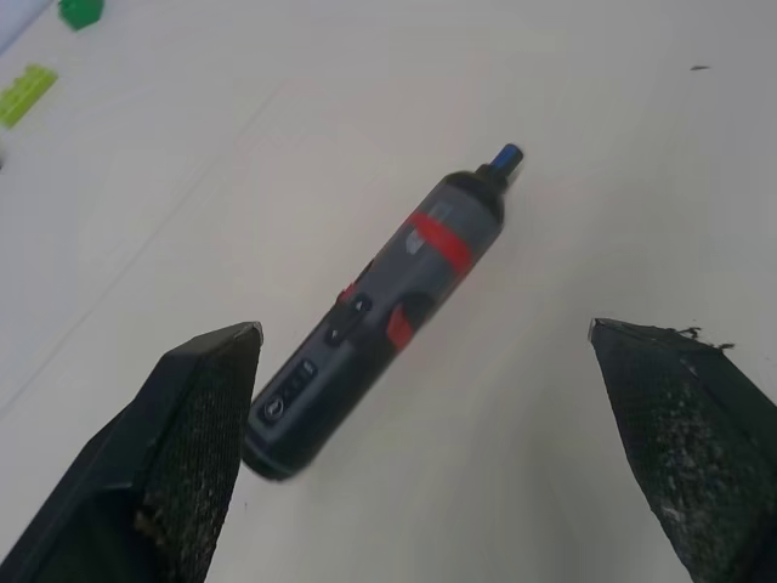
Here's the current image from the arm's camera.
**Question:** Before the grasp: does the electric screwdriver @ (376, 315) fit within a 0.06 m grip aperture? (Y/N)
**Answer:** Y

**Question:** What's the end-to-end length of the electric screwdriver @ (376, 315)? Answer in a sentence.
**Answer:** It's about 0.171 m long.

